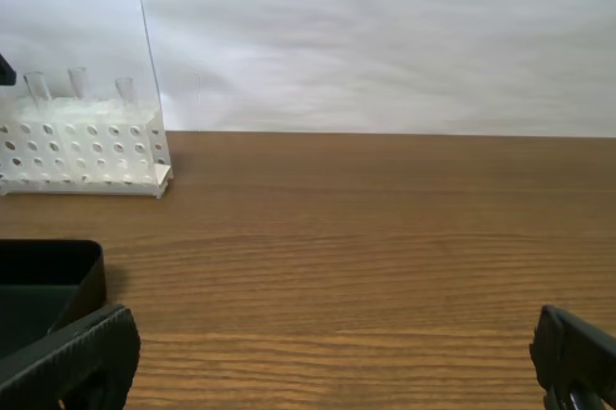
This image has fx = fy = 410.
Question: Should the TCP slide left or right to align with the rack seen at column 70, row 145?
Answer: left

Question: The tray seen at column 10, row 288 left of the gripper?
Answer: yes

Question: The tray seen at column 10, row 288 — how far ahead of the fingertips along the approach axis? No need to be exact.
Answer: 15 centimeters

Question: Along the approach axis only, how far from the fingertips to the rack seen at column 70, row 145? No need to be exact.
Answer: 30 centimeters

